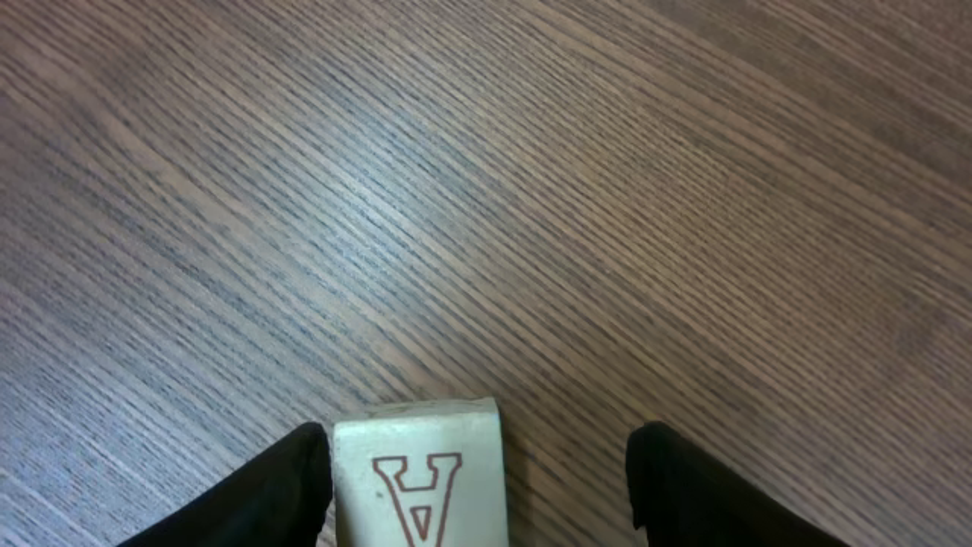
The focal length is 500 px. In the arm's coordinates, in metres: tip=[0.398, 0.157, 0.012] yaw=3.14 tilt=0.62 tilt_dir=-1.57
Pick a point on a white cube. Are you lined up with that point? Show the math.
White cube: at (416, 464)
Going straight down, the gripper lands at: (482, 449)
Error right in the picture: about -0.012 m
Error up in the picture: about -0.002 m
Picture right, in the arm's axes = (cos(yaw), sin(yaw)) = (cos(3.14), sin(3.14)) = (-1.000, 0.002)
Picture up, in the arm's axes = (-sin(yaw), cos(yaw)) = (-0.002, -1.000)
Move = error right * picture right + error up * picture up = -0.012 * (-1.000, 0.002) + (-0.002) * (-0.002, -1.000) = (0.012, 0.002) m
Target = tip + move = (0.398, 0.157) + (0.012, 0.002) = (0.410, 0.159) m
Length of the move = sqrt(0.012^2 + 0.002^2) = 0.012 m
Lined up (within 0.02 m)? 0.012 < 0.02, so yes
